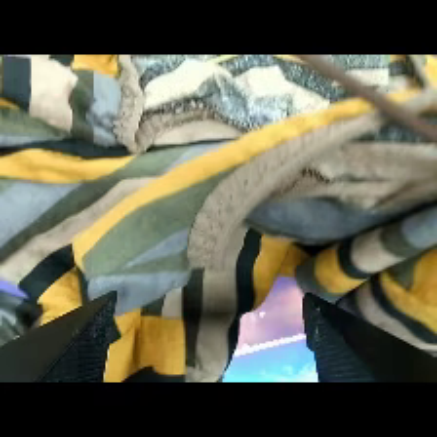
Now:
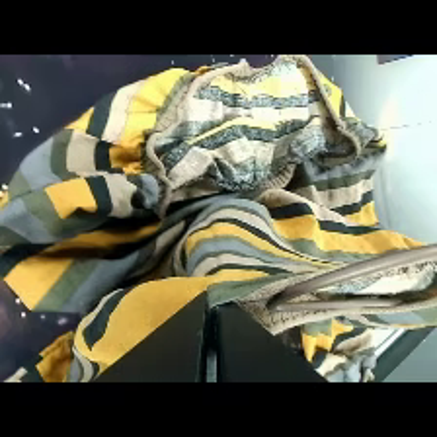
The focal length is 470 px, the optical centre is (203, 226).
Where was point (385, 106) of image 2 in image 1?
out of view
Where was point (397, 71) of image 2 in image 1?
out of view
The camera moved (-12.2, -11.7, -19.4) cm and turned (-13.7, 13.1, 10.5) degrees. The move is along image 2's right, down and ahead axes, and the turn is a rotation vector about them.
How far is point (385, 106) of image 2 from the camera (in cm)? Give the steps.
Same point in image 1: out of view, so can't triangulate
Estimated depth ≈ 35.9 cm
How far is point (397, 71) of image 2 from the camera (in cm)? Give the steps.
Same point in image 1: out of view, so can't triangulate
Estimated depth ≈ 36.7 cm
